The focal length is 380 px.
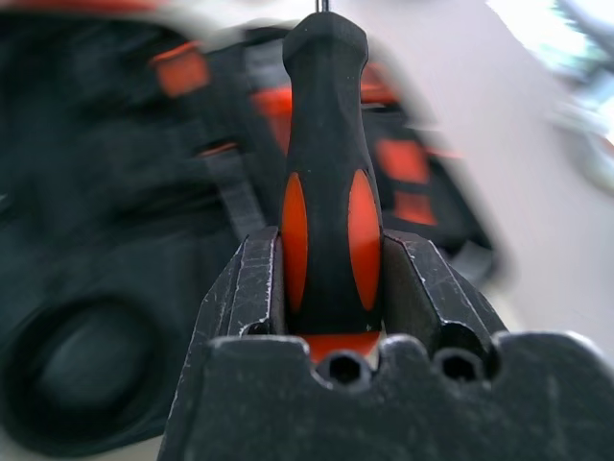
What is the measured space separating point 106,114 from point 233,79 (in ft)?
0.299

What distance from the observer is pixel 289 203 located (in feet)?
0.309

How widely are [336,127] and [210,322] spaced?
0.058 metres

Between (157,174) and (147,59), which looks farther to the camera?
(147,59)

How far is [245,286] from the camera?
0.228 ft

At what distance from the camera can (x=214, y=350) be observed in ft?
0.202

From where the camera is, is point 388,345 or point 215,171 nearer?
point 388,345

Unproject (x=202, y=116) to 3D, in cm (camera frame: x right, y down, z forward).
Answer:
(-6.4, -7.2, 24.5)

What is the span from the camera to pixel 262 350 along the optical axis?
0.201ft

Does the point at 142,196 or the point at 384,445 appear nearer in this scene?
the point at 384,445

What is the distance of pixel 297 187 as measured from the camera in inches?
3.68

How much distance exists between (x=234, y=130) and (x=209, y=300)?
19.5 centimetres

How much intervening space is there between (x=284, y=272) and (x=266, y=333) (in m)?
0.029

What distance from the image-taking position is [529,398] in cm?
5.2

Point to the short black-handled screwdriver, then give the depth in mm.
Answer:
[326, 183], 91 mm

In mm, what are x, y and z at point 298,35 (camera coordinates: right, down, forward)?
(-1, -54, 105)

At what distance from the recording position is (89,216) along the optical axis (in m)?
0.189

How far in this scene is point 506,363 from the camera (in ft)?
0.189
